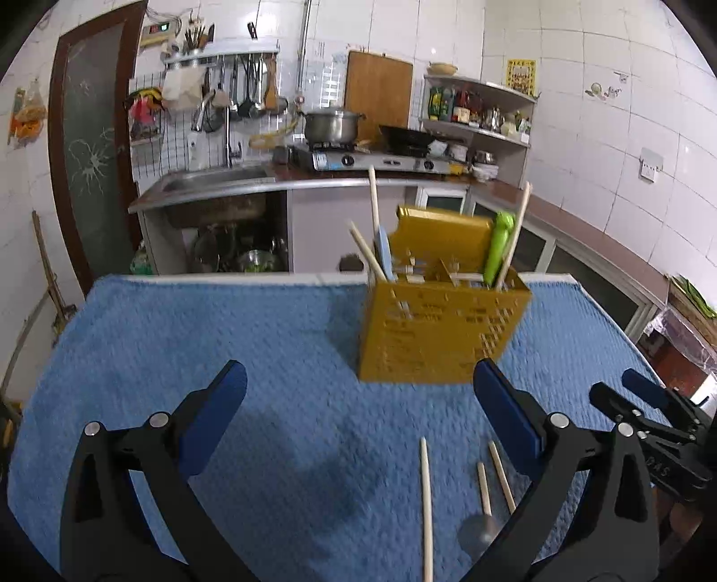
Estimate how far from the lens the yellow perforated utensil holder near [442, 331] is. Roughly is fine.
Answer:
10 in.
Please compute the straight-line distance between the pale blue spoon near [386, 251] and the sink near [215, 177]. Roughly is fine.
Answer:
42 in.
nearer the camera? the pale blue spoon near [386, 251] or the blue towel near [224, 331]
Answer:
The pale blue spoon.
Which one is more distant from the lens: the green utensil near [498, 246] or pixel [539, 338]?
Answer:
Pixel [539, 338].
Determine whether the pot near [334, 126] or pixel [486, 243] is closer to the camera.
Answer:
Pixel [486, 243].
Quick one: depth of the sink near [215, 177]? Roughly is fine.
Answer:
39 in.
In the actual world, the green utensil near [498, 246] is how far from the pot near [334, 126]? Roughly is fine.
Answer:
41 in.
